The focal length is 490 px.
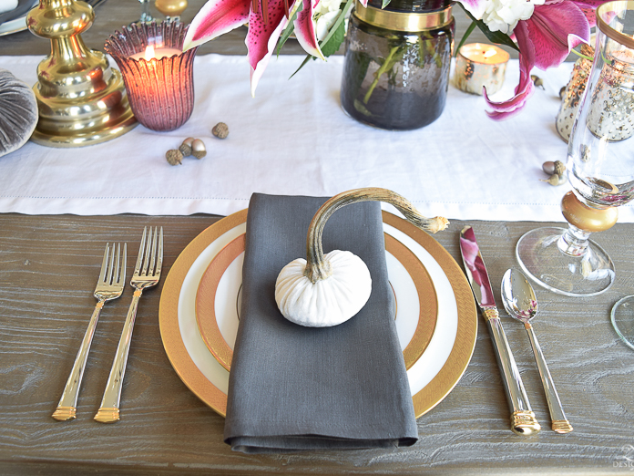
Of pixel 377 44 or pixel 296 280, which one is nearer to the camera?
pixel 296 280

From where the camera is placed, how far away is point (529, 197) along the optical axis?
2.08 ft

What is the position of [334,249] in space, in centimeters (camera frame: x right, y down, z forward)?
(2, 1, 49)

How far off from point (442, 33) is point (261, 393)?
51 centimetres

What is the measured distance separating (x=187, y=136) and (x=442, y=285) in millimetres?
450

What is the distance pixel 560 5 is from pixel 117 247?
0.54m

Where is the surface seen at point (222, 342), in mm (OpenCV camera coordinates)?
(-80, 89, 414)

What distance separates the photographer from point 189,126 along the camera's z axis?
75 cm

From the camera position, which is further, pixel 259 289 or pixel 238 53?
pixel 238 53

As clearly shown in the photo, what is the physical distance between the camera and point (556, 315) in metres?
0.48

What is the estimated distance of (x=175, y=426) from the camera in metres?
0.38

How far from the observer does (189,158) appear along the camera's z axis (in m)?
0.69

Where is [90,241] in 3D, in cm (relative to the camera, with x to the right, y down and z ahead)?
(-25, 0, 55)

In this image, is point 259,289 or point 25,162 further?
point 25,162

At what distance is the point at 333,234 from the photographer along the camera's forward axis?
0.50 m

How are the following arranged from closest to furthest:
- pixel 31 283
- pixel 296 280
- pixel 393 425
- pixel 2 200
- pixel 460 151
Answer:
pixel 393 425, pixel 296 280, pixel 31 283, pixel 2 200, pixel 460 151

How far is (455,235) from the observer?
0.56 meters

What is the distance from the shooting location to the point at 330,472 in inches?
13.9

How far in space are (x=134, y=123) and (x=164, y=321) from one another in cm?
42

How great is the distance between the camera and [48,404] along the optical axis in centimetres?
39

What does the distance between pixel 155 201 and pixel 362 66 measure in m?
0.33

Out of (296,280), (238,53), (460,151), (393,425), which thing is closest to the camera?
(393,425)

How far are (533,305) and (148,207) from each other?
1.47 ft
